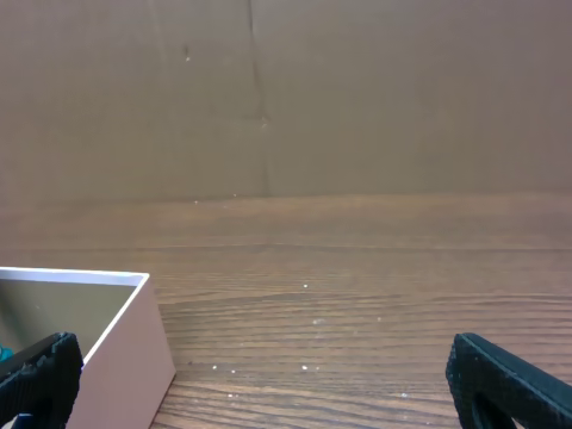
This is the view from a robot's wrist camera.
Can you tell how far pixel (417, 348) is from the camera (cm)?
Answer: 33.7
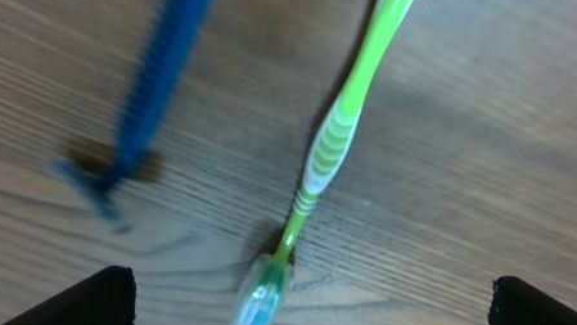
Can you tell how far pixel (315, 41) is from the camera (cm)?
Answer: 15.0
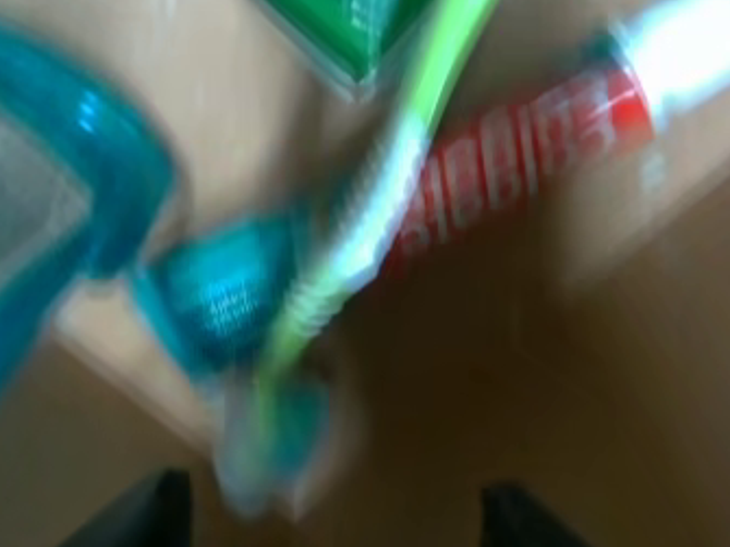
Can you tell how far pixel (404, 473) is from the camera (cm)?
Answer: 18.5
